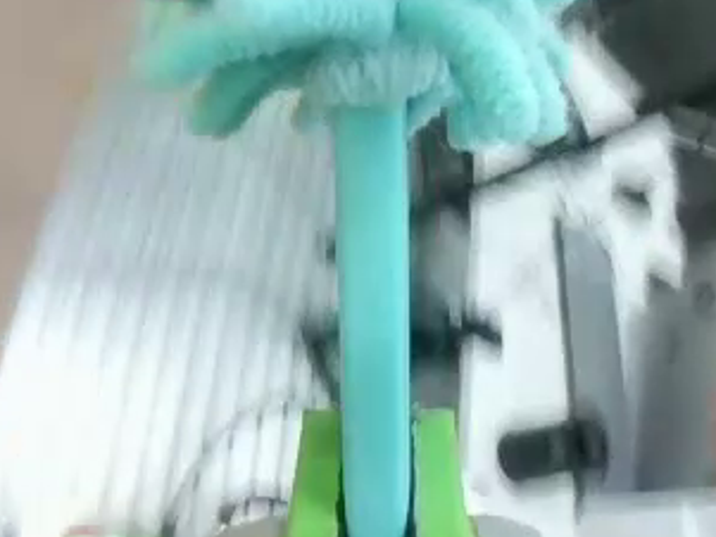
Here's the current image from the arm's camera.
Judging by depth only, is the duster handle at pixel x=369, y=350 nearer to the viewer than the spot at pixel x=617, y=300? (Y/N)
Y
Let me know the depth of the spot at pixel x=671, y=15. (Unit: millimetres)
about 3379 mm
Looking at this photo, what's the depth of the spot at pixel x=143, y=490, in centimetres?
about 72.2 cm
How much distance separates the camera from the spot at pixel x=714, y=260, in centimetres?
about 109.2 cm
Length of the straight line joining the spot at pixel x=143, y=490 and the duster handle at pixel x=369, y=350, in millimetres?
about 656 mm
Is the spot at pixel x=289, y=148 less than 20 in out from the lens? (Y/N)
N
